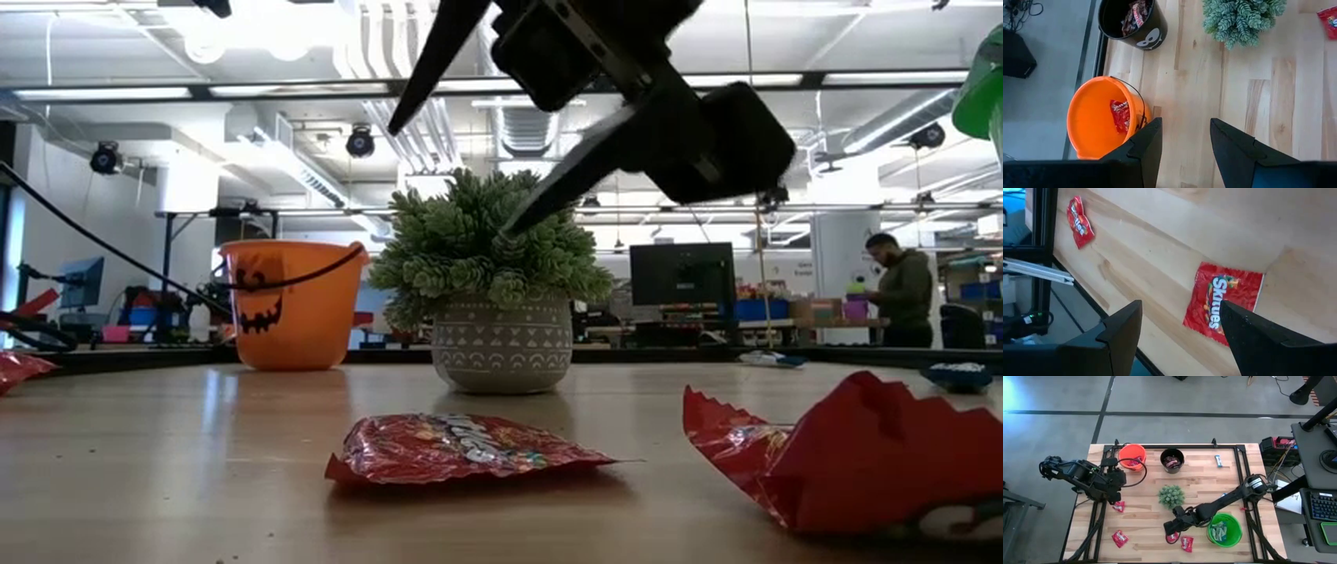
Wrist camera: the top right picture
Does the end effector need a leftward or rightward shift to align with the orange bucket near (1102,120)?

left

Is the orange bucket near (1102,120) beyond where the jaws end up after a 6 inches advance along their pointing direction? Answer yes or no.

yes

